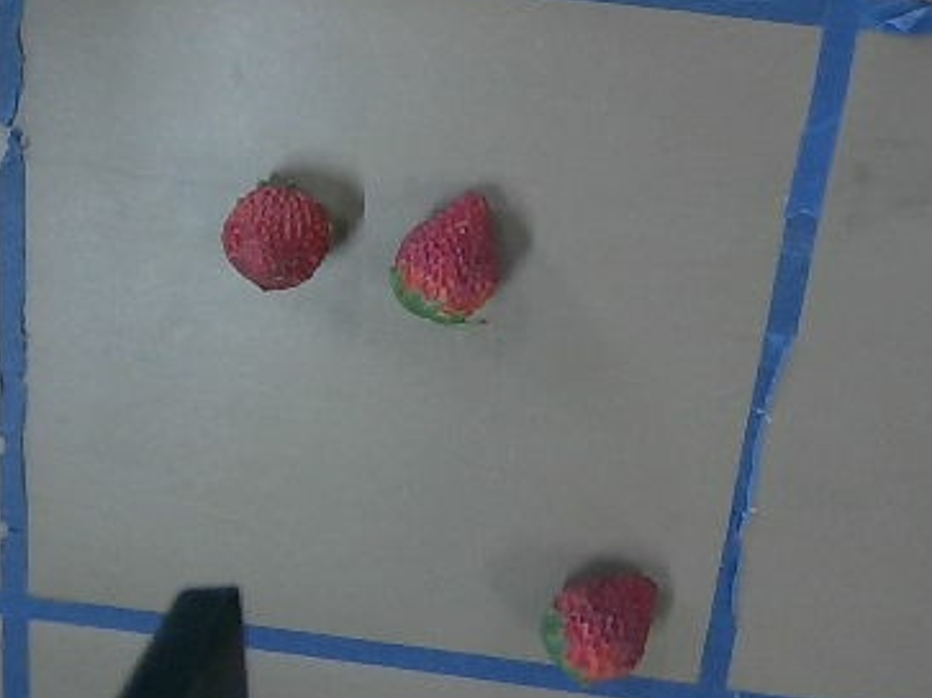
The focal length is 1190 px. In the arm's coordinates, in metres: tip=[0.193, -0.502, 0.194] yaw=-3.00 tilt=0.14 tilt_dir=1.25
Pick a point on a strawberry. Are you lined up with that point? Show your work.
Strawberry: at (445, 273)
Going straight down, the gripper lands at: (596, 219)
Error right in the picture ~ -0.044 m
Error up in the picture ~ -0.008 m
Picture right, in the arm's axes = (cos(yaw), sin(yaw)) = (cos(-3.00), sin(-3.00)) = (-0.990, -0.141)
Picture up, in the arm's axes = (-sin(yaw), cos(yaw)) = (0.141, -0.990)
Move = error right * picture right + error up * picture up = -0.044 * (-0.990, -0.141) + (-0.008) * (0.141, -0.990) = (0.042, 0.014) m
Goal = tip + move = (0.193, -0.502) + (0.042, 0.014) = (0.235, -0.488) m
Distance to move = sqrt(0.042**2 + 0.014**2) = 0.044 m
Lined up (within 0.02 m)? 0.044 >= 0.02, so no
